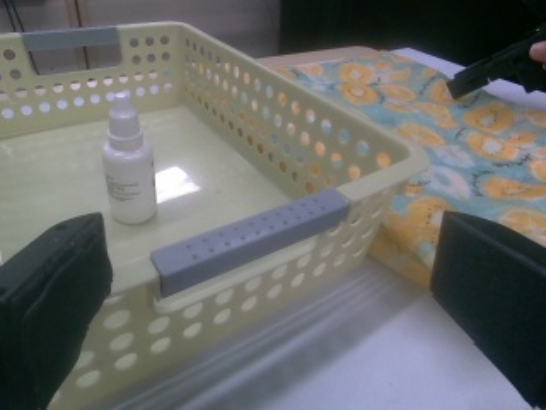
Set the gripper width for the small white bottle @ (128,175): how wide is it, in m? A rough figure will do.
Around 0.03 m
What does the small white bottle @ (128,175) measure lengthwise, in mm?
Around 83 mm
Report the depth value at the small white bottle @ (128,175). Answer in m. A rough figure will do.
Around 0.22 m
